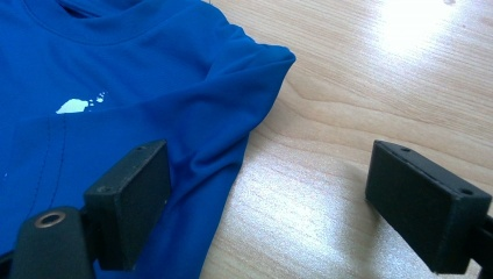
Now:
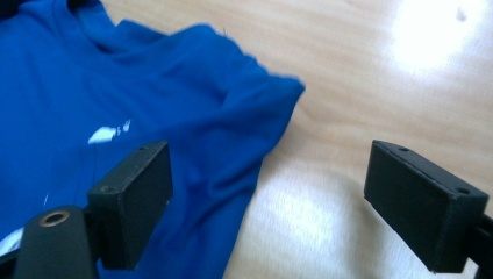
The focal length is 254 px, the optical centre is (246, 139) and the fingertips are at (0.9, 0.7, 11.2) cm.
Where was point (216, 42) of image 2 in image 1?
[200, 9]
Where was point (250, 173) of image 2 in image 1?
[235, 149]
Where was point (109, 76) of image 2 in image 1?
[80, 44]
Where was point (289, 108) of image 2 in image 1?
[278, 82]
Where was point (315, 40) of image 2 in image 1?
[305, 16]
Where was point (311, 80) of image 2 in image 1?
[299, 56]
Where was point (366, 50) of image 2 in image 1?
[356, 29]
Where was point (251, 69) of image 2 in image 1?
[238, 39]
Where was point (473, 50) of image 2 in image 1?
[459, 32]
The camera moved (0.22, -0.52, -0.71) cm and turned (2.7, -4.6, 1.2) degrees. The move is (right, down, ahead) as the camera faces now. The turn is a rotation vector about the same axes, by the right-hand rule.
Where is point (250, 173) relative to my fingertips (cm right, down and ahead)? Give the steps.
In image 1: (235, 149)
Lens distortion: small
Corrected for the turn = (235, 149) rotated by (-2.7, 4.6, -1.2) degrees = (256, 161)
Parallax in y = 161 - 173 = -12 px
Pixels from centre = 161 - 139 = 22 px
Depth = (focal length * move down - pixels from centre * move ahead) / parallax = (254 * (-0.52) - 22 * (-0.71)) / (-12) = (-132.08 - (-15.62)) / (-12) = -116.46 / (-12) = 9.7 cm
Right of the camera = (x - centre x) * depth / focal length = (250 - 246) * 9.7 / 254 = 0.2 cm
Down from the camera = (y - centre y) * depth / focal length = (173 - 139) * 9.7 / 254 = 1.3 cm
Offset = (right, down, depth) - fingertips = (0.2, 1.3, 9.7) - (0.9, 0.7, 11.2) = (-0.7, 0.6, -1.5) cm
Between the fingers? yes
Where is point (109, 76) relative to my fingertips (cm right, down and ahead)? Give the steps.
In image 1: (80, 44)
Lens distortion: small
Corrected for the turn = (80, 44) rotated by (-2.7, 4.6, -1.2) degrees = (108, 65)
Parallax in y = 65 - 76 = -11 px
Pixels from centre = 65 - 139 = -74 px
Depth = (focal length * move down - pixels from centre * move ahead) / parallax = (254 * (-0.52) - (-74) * (-0.71)) / (-11) = (-132.08 - 52.54) / (-11) = -184.62 / (-11) = 16.8 cm
Right of the camera = (x - centre x) * depth / focal length = (109 - 246) * 16.8 / 254 = -9.1 cm
Down from the camera = (y - centre y) * depth / focal length = (76 - 139) * 16.8 / 254 = -4.2 cm
Offset = (right, down, depth) - fingertips = (-9.1, -4.2, 16.8) - (0.9, 0.7, 11.2) = (-10.0, -4.9, 5.6) cm
Between the fingers? no
